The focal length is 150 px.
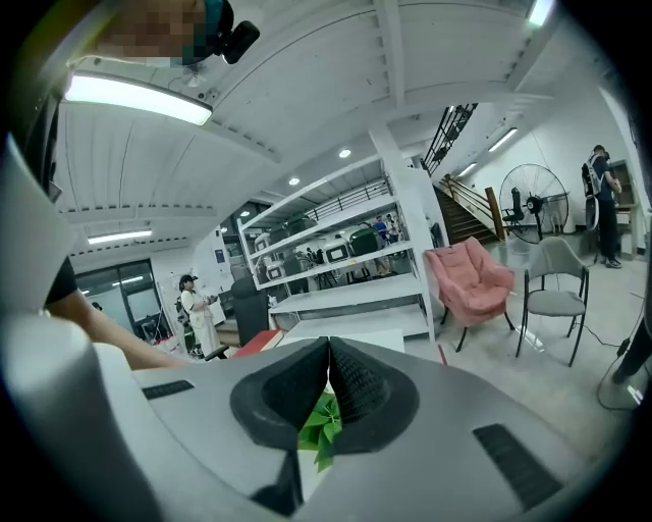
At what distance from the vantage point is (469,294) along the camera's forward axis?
1.14m

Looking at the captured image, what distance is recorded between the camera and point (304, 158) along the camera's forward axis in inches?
79.57

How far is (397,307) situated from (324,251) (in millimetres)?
1265

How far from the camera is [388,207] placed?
4.773 feet

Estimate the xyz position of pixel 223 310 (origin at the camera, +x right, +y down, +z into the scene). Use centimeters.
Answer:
(-329.3, 147.1, 414.4)

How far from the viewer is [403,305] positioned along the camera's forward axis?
1.96 metres

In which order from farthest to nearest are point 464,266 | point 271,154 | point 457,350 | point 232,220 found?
1. point 232,220
2. point 271,154
3. point 464,266
4. point 457,350

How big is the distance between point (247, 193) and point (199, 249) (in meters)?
3.00

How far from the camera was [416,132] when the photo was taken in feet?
14.69

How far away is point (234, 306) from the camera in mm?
1256

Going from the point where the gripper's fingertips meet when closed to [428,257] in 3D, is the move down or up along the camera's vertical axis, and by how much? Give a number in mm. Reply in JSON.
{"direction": "up", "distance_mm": 117}

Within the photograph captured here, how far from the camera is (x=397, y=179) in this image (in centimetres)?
154.7

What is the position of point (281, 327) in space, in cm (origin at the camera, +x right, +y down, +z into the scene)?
(-89.0, 120.7, 269.0)

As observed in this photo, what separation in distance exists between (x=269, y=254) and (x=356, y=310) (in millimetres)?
1507

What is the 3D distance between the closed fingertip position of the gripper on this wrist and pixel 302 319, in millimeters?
2731

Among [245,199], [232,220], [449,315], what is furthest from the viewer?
[232,220]

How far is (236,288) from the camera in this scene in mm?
1210

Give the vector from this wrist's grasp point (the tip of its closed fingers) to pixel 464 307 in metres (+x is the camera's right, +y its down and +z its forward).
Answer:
(1.094, 0.303, 0.877)

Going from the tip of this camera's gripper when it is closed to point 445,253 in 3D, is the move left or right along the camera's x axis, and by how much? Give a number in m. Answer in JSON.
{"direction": "right", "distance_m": 1.278}

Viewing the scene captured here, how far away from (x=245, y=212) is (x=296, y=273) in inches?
236.12

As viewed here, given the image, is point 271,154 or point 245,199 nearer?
point 271,154

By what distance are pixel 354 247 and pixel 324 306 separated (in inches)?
28.76

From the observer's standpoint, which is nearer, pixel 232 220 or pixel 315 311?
pixel 315 311

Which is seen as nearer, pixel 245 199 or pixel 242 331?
pixel 242 331

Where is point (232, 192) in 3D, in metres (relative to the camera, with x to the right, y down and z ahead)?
(-1.909, -1.408, 2.598)

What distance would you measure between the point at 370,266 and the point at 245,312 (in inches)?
114.98

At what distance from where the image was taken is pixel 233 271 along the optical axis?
503.1 cm
